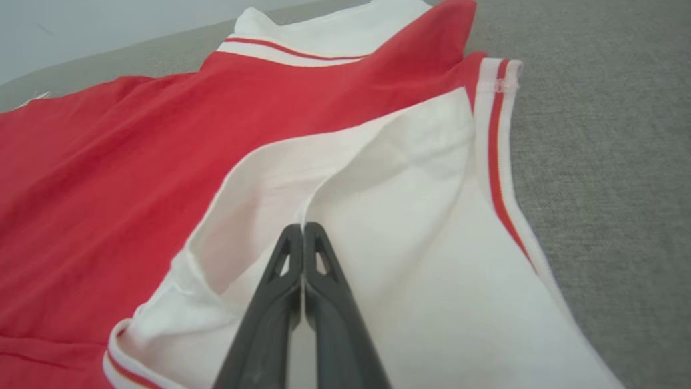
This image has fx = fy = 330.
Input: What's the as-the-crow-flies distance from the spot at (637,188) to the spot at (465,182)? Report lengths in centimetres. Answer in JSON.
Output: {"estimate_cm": 5.5}
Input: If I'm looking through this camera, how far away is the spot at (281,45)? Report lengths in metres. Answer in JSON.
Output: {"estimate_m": 0.214}
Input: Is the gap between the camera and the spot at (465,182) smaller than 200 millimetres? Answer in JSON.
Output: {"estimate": true}
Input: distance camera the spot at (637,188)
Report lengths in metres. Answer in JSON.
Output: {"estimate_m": 0.115}
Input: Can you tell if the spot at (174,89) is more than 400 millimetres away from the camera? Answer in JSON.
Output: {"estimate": false}
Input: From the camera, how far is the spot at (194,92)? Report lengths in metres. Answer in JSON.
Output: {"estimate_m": 0.191}
